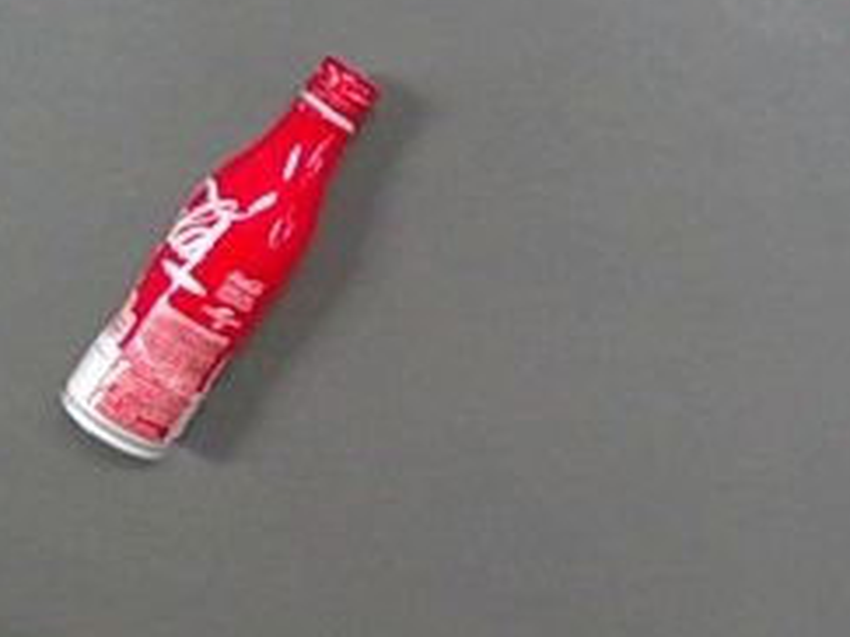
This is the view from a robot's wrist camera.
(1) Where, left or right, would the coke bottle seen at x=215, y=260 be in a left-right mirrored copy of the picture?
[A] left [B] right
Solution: [B] right
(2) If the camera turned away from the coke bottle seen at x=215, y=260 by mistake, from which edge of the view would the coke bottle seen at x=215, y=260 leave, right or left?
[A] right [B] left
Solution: [B] left
